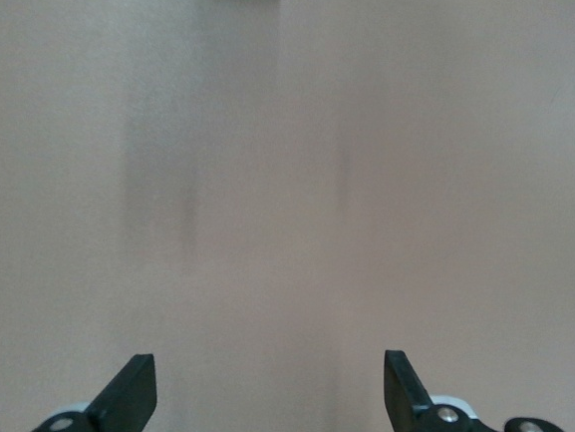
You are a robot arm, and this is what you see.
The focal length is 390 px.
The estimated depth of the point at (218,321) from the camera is 8.9 in.
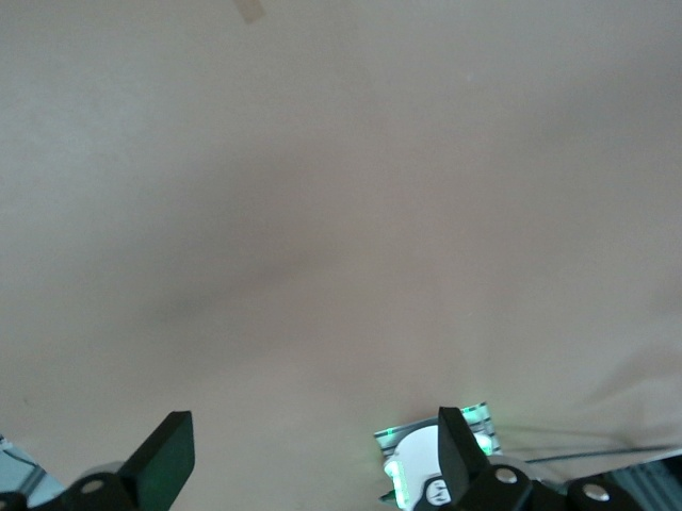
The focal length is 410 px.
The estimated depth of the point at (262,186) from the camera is 19.7 in.
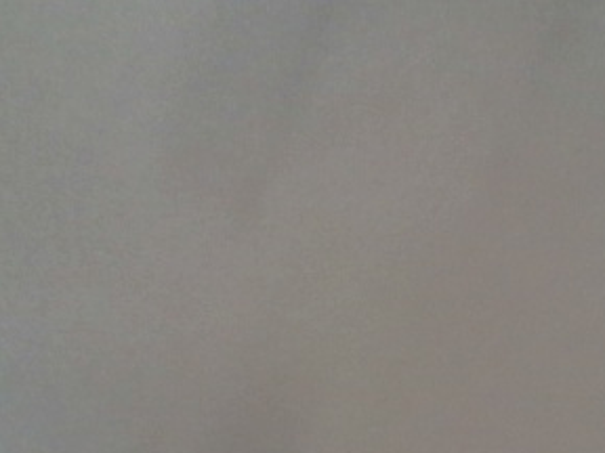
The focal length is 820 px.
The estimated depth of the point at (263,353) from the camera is 13.0 in.
